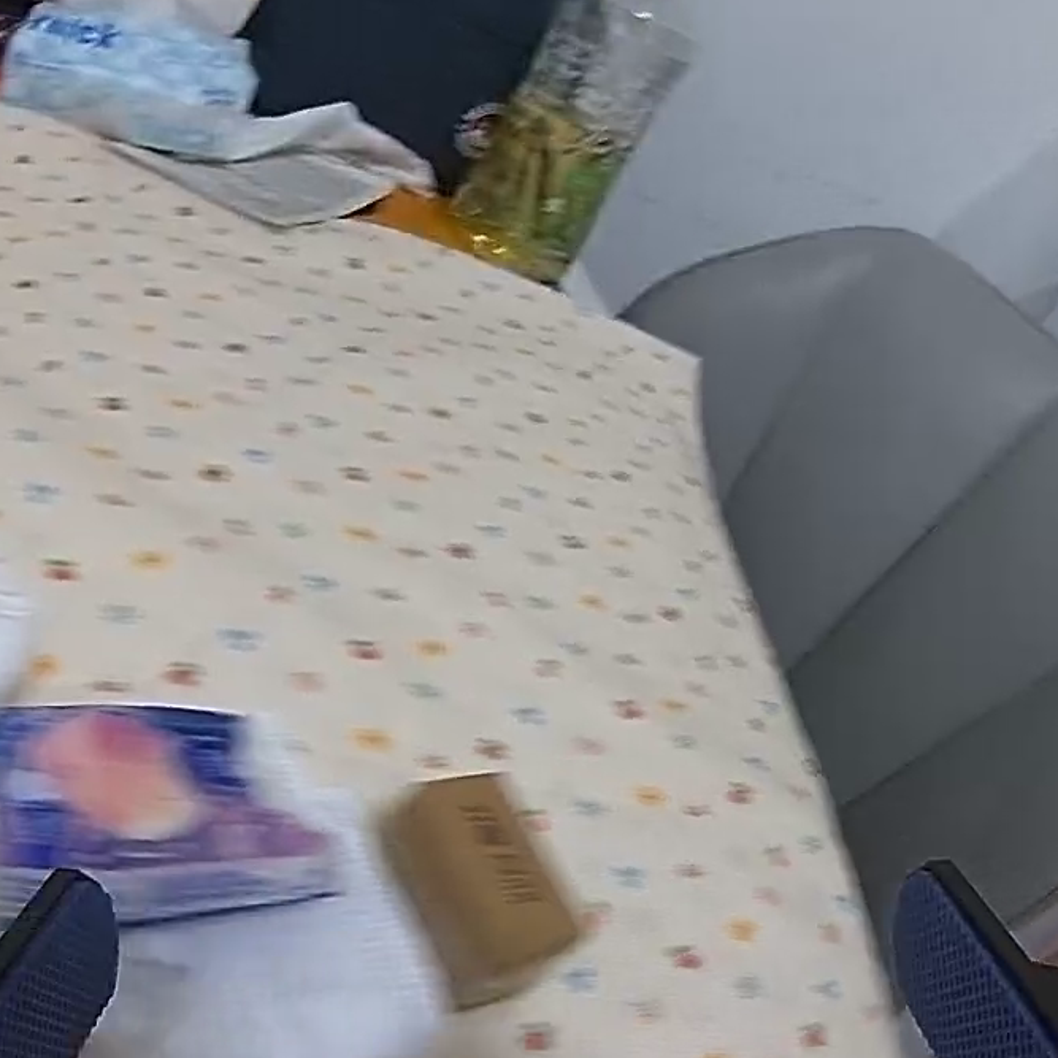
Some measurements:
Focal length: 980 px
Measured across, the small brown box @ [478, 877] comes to 0.030 meters.
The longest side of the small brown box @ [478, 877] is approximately 0.049 meters.
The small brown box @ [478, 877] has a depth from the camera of 0.200 meters.
